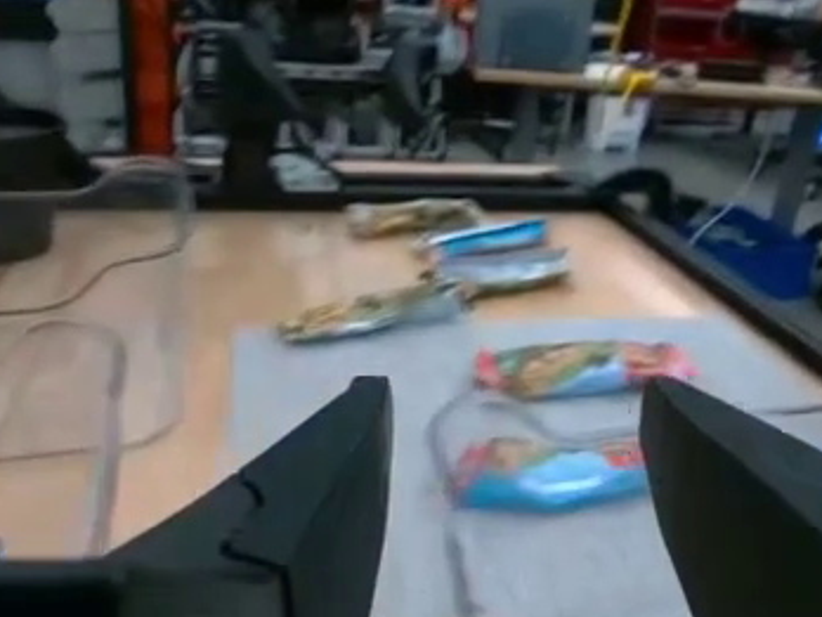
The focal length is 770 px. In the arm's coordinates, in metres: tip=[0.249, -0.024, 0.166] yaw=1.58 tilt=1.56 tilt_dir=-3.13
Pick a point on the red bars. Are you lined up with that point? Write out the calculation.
Red bars: pixel (594, 362)
Where the gripper would land if lowered straight down: below the image
Gap right in the image ≈ 0.091 m
Gap up in the image ≈ 0.322 m
Image right, in the arm's axes = (cos(yaw), sin(yaw)) = (cos(1.58), sin(1.58)) = (-0.009, 1.000)
Image up, in the arm's axes = (-sin(yaw), cos(yaw)) = (-1.000, -0.009)
Move = gap right × image right + gap up × image up = 0.091 × (-0.009, 1.000) + 0.322 × (-1.000, -0.009) = (-0.323, 0.088) m
Target = tip + move = (0.249, -0.024) + (-0.323, 0.088) = (-0.074, 0.064) m
Length of the move = √((-0.323)² + 0.088²) = 0.335 m
Lined up (within 0.02 m)? 0.335 ≥ 0.02, so no
